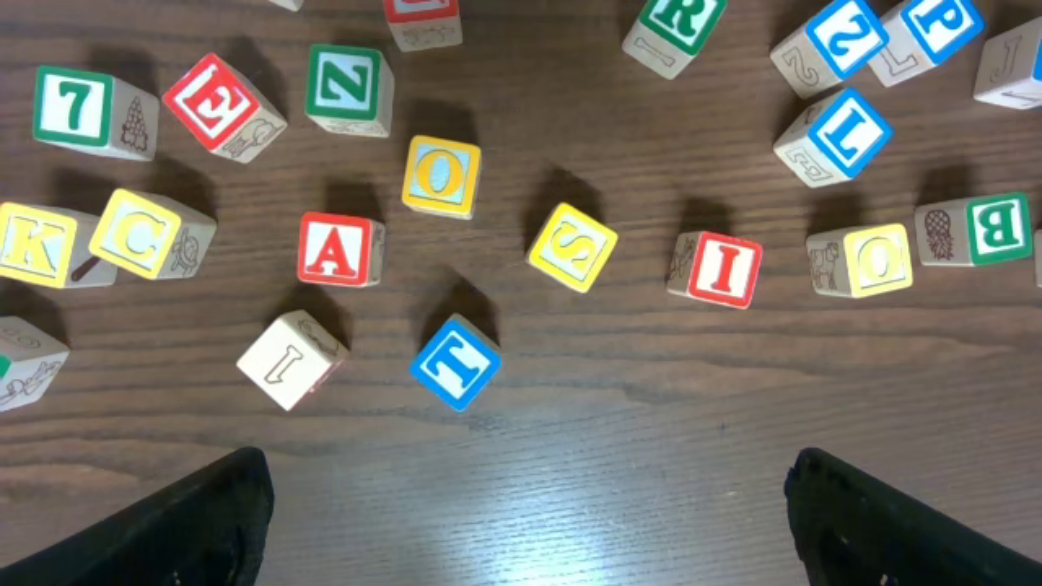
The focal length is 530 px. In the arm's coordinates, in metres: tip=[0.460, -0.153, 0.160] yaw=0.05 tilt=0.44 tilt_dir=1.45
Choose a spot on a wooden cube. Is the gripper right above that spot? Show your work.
Wooden cube: at (295, 355)
Where the gripper would land: (497, 362)
Gap right in the picture: about -0.085 m
Gap up in the picture: about 0.003 m
Picture right, in the arm's axes = (cos(yaw), sin(yaw)) = (cos(0.05), sin(0.05)) = (0.999, 0.050)
Picture up, in the arm's axes = (-sin(yaw), cos(yaw)) = (-0.050, 0.999)
Move = gap right * picture right + gap up * picture up = -0.085 * (0.999, 0.050) + 0.003 * (-0.050, 0.999) = (-0.085, -0.001) m
New position = tip + move = (0.460, -0.153) + (-0.085, -0.001) = (0.375, -0.154) m
Distance to move = sqrt((-0.085)^2 + (-0.001)^2) = 0.085 m
Lined up (within 0.02 m)? 0.085 >= 0.02, so no
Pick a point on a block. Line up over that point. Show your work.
Block: at (95, 116)
Where the gripper would land: (497, 362)
Gap right in the picture: about -0.163 m
Gap up in the picture: about 0.100 m
Picture right, in the arm's axes = (cos(yaw), sin(yaw)) = (cos(0.05), sin(0.05)) = (0.999, 0.050)
Picture up, in the arm's axes = (-sin(yaw), cos(yaw)) = (-0.050, 0.999)
Move = gap right * picture right + gap up * picture up = -0.163 * (0.999, 0.050) + 0.100 * (-0.050, 0.999) = (-0.168, 0.092) m
New position = tip + move = (0.460, -0.153) + (-0.168, 0.092) = (0.292, -0.061) m
Distance to move = sqrt((-0.168)^2 + 0.092^2) = 0.192 m
Lined up before the move (within 0.02 m)? 0.192 >= 0.02, so no
